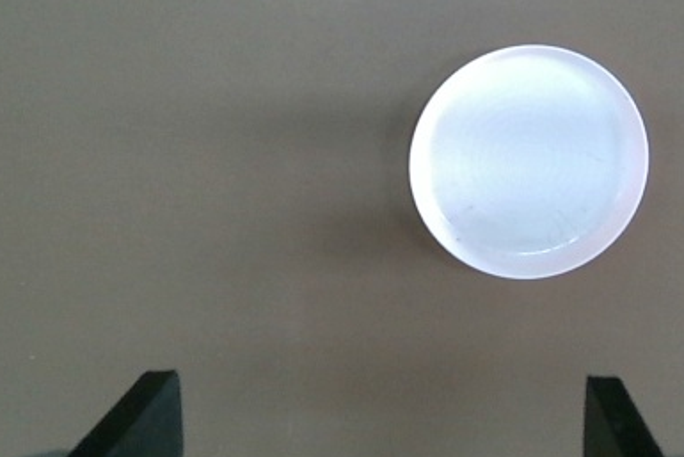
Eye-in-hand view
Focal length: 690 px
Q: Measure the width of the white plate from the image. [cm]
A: 18.3
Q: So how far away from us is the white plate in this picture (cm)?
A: 53.4
